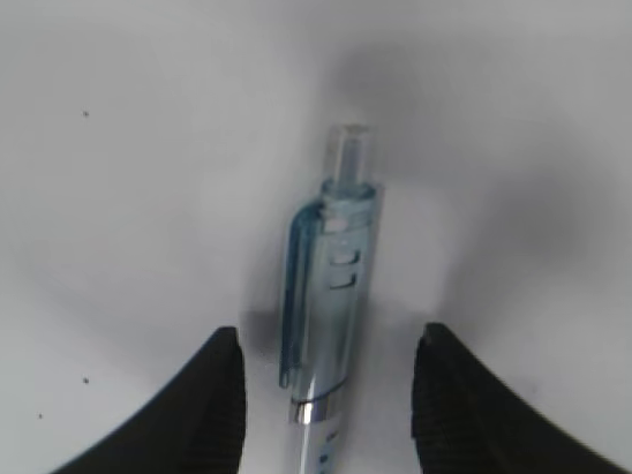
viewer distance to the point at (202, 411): 3.4 inches.
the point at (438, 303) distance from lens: 4.7 inches.
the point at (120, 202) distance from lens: 4.7 inches.
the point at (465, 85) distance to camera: 4.1 inches.
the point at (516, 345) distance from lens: 4.8 inches.
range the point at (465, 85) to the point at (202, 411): 2.8 inches.
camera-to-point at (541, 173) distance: 4.2 inches.
